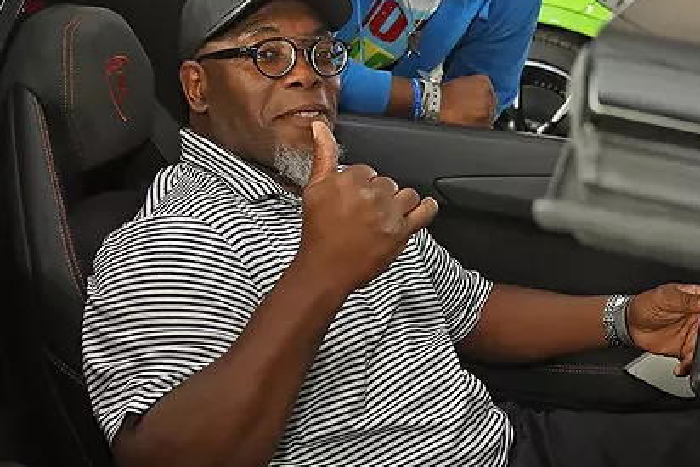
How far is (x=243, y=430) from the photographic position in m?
1.38

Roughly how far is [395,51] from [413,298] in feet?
4.05

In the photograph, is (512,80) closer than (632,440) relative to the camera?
No

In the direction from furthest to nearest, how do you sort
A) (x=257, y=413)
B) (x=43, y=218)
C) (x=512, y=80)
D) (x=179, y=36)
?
1. (x=512, y=80)
2. (x=179, y=36)
3. (x=43, y=218)
4. (x=257, y=413)

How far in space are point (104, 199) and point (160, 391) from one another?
0.47 metres

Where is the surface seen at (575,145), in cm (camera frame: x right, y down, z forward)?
(16, -6, 80)

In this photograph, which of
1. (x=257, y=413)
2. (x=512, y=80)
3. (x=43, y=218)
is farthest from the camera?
(x=512, y=80)

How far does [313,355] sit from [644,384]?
0.82 metres

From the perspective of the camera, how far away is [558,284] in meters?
2.25

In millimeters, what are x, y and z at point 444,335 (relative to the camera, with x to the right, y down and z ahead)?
(143, 154, 1782)

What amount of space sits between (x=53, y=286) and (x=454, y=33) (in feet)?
5.27

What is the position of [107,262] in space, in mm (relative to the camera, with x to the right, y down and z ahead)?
(-315, 37, 1581)

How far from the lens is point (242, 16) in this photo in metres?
1.81

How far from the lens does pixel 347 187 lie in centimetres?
136

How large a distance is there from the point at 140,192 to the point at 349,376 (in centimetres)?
52

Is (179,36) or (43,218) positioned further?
(179,36)

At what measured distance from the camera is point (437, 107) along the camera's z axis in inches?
109

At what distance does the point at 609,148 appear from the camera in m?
0.77

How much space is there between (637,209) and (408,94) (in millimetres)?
1948

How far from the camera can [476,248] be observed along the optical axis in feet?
7.61

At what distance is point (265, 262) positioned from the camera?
1590 mm

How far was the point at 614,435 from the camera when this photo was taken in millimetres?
1876

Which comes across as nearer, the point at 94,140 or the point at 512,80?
the point at 94,140
